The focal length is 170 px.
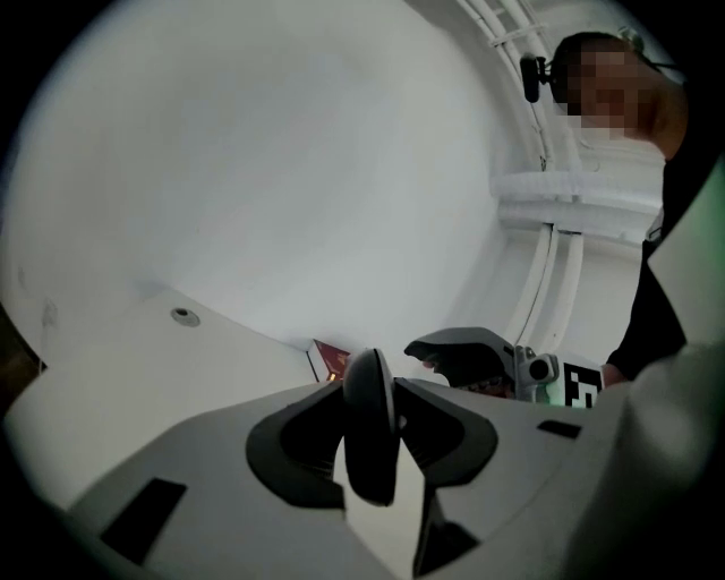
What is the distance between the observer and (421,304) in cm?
71.1

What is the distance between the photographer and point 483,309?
992 millimetres

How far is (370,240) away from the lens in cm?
52.5

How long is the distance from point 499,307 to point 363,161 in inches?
43.43

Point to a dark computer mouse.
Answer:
(370, 444)

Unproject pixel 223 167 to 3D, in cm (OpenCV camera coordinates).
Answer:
(-33.9, -29.9, 28.6)

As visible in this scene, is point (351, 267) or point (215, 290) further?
point (351, 267)

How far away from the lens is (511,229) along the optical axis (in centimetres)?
96.2

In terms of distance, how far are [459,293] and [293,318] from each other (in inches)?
31.42

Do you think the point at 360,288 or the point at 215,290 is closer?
the point at 215,290

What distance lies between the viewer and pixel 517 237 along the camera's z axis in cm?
96.8

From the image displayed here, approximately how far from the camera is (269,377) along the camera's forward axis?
0.985 feet

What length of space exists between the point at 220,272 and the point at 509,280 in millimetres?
1445

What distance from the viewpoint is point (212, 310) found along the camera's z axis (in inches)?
13.98

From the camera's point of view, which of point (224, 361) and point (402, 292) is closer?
point (224, 361)

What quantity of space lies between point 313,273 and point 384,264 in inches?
9.42

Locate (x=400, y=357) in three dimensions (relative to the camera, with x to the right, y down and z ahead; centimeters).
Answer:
(16.2, 30.1, 73.5)

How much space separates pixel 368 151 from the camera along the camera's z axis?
17.27 inches
